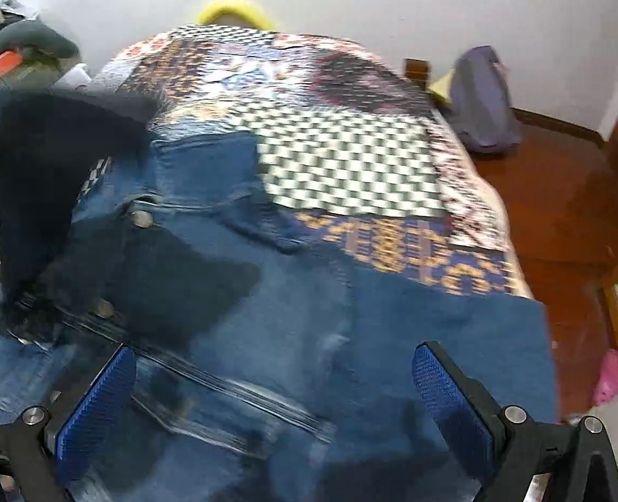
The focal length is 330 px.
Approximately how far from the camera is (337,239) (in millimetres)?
321

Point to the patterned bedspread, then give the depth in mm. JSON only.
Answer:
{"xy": [349, 163], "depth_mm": 391}

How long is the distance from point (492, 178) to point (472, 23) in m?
0.708

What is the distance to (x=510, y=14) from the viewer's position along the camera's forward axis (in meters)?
0.979

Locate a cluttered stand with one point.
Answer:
[4, 51]

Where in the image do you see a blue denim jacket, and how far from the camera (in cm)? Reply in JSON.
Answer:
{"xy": [269, 314], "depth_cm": 27.2}

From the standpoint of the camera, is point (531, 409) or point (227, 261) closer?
point (531, 409)

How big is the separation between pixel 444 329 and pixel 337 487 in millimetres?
150

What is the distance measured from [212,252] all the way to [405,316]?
18.1 centimetres

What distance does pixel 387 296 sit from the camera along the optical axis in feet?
0.904

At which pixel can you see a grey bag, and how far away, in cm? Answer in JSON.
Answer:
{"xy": [484, 99], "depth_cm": 113.7}

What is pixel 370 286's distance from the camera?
28.0cm

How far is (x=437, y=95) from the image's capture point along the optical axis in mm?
1307

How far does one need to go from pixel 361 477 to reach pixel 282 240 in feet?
0.695

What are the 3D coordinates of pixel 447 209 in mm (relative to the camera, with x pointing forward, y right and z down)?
(336, 152, -45)

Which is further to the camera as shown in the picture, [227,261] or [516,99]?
[516,99]

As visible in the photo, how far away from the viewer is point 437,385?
9.4 centimetres

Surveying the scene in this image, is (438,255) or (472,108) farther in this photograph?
(472,108)

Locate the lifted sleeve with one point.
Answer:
[43, 163]

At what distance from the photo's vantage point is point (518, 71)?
1.205 meters

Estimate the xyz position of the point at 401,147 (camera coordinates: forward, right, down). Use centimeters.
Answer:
(40.3, 12.3, -13.3)

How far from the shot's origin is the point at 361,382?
0.778 feet
